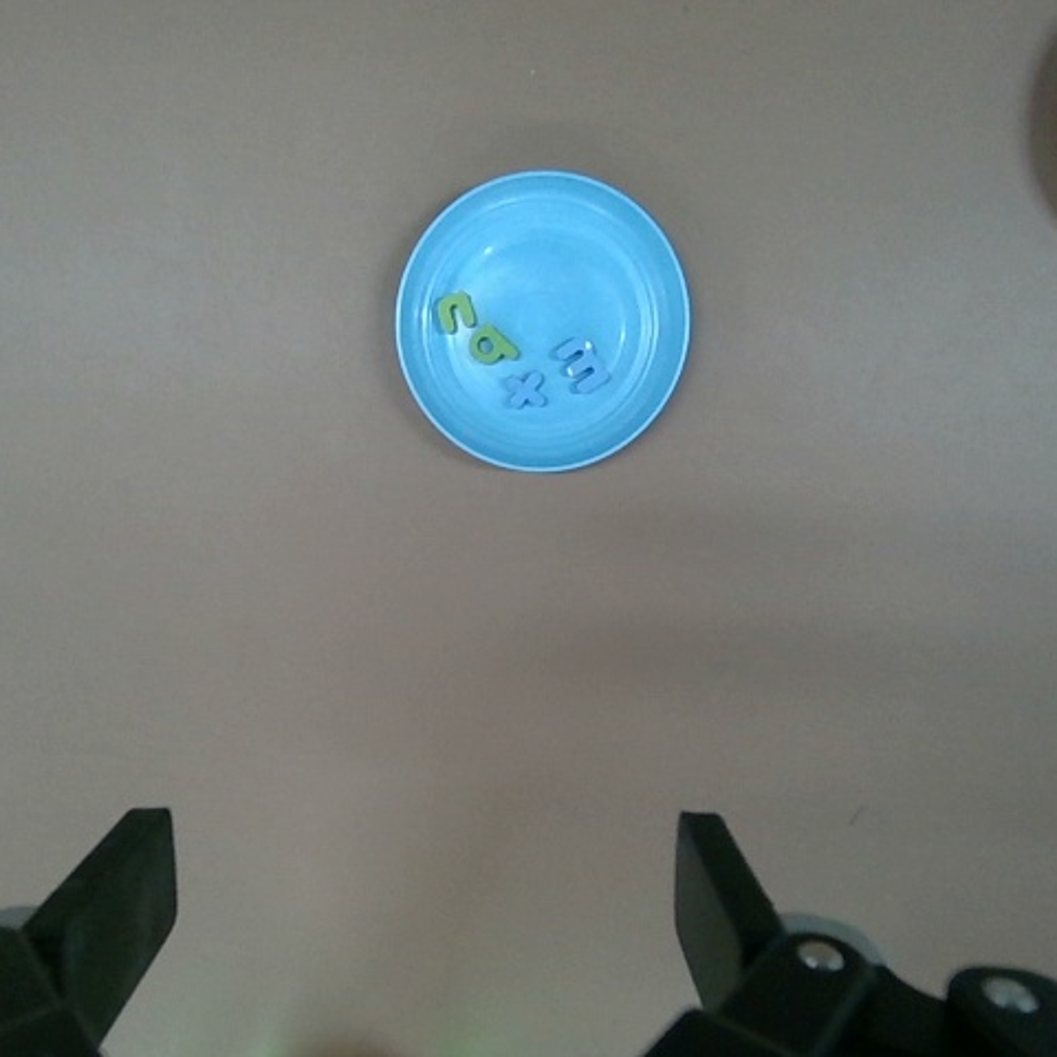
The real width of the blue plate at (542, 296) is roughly 7.8 in.
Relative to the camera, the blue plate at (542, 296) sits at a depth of 23.4 in.
